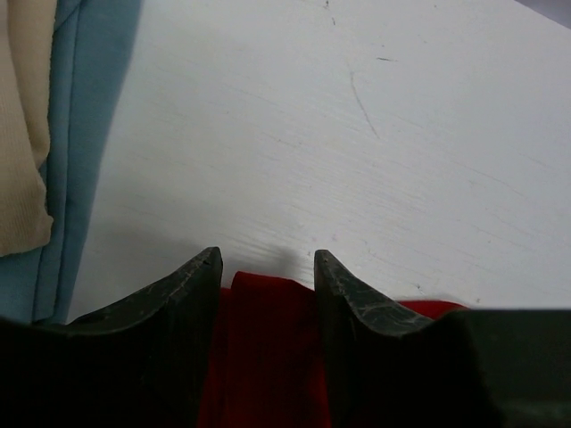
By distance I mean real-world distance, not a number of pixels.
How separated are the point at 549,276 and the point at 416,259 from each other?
0.290 feet

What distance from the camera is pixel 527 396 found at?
0.097 feet

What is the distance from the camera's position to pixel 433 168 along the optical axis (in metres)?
0.200

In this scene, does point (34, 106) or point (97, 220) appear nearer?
point (34, 106)

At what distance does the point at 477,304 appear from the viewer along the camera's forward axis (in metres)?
0.194

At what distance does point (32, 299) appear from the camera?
13.2 cm

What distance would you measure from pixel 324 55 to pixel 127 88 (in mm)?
106

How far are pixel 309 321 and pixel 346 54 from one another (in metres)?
0.147

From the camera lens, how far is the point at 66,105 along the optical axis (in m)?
0.149

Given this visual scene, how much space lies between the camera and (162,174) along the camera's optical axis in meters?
0.169

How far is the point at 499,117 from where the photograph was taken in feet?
0.700

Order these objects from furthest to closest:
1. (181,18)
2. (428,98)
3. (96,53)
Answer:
1. (428,98)
2. (181,18)
3. (96,53)

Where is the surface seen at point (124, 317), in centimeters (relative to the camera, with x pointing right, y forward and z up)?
(-3.3, 7.5, -2.2)

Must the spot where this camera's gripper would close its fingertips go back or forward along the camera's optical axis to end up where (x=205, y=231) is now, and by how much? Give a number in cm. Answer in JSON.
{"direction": "forward", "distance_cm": 2.0}

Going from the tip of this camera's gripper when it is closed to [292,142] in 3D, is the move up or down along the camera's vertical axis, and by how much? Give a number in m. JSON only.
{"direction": "up", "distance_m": 0.056}

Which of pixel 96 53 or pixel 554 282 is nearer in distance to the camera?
pixel 96 53

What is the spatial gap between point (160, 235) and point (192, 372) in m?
0.078

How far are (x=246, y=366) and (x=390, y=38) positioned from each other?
0.196 metres

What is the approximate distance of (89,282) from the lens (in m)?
0.156

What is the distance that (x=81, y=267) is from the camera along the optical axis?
156mm

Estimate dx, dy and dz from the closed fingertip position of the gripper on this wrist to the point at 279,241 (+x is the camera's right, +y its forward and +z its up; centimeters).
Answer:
(0.6, 2.7, 0.5)

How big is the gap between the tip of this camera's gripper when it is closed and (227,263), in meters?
0.029

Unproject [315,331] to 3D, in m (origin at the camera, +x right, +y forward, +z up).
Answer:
(0.018, 0.168, -0.055)

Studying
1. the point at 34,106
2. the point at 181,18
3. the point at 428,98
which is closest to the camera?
the point at 34,106

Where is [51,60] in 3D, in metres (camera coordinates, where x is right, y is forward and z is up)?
(-0.096, 0.146, 0.066)

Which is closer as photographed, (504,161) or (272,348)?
(272,348)

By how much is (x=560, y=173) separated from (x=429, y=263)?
111 mm
